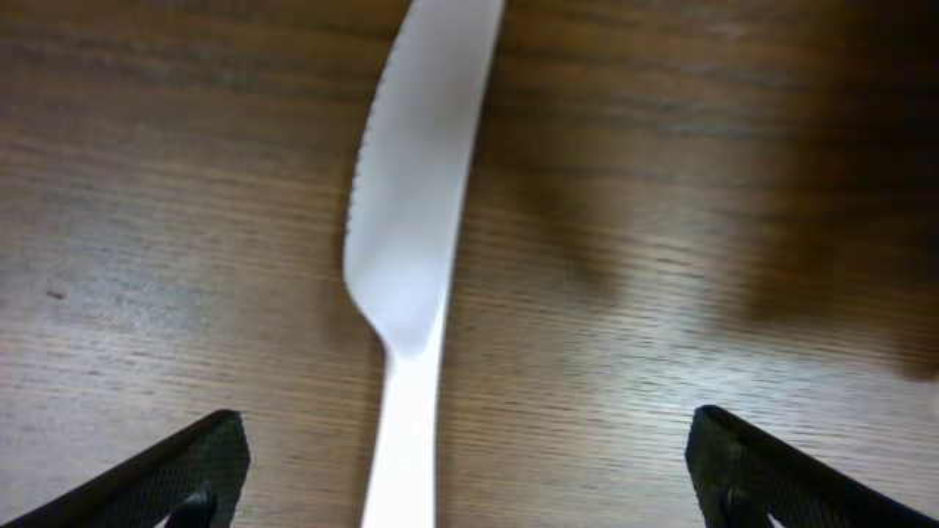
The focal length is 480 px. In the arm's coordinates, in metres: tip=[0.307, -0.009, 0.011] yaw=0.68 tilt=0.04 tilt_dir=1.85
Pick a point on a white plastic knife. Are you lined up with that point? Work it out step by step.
White plastic knife: pixel (415, 154)
Where the gripper would land: (465, 365)
Gap right in the picture ≈ -0.010 m
Gap up in the picture ≈ 0.052 m
Picture right, in the arm's axes = (cos(yaw), sin(yaw)) = (cos(0.68), sin(0.68)) = (0.778, 0.629)
Picture up, in the arm's axes = (-sin(yaw), cos(yaw)) = (-0.629, 0.778)
Move = gap right × picture right + gap up × picture up = -0.010 × (0.778, 0.629) + 0.052 × (-0.629, 0.778) = (-0.040, 0.034) m
New position = tip + move = (0.307, -0.009) + (-0.040, 0.034) = (0.267, 0.025) m
Distance to move = √((-0.040)² + 0.034²) = 0.052 m
Lined up (within 0.02 m)? 0.052 ≥ 0.02, so no
